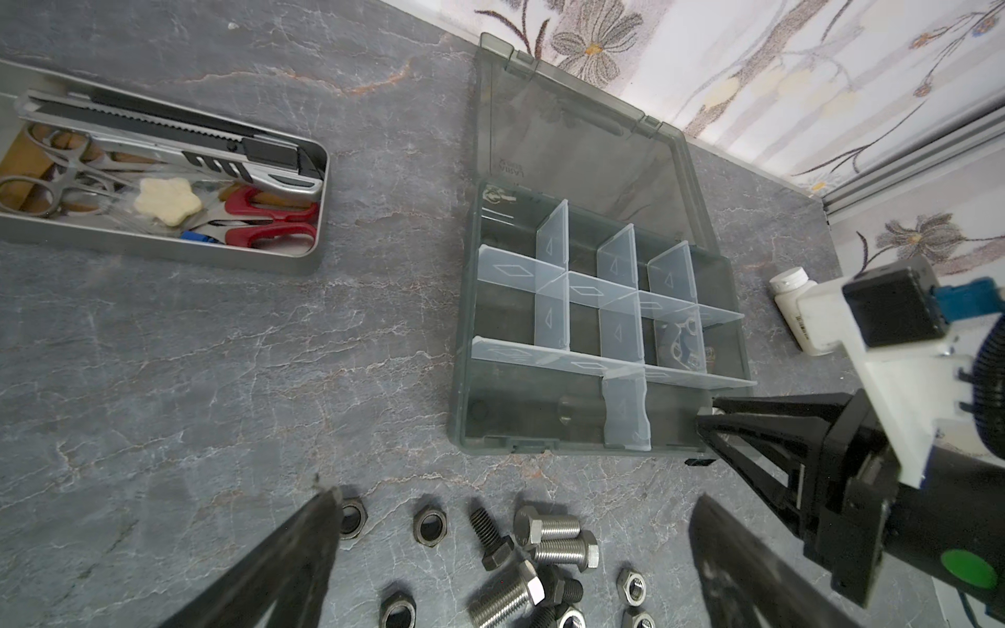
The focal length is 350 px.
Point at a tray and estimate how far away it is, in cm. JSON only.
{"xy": [304, 260], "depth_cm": 23.1}
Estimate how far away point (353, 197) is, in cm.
28.1
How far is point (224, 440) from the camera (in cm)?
20.9
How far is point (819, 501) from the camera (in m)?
0.176
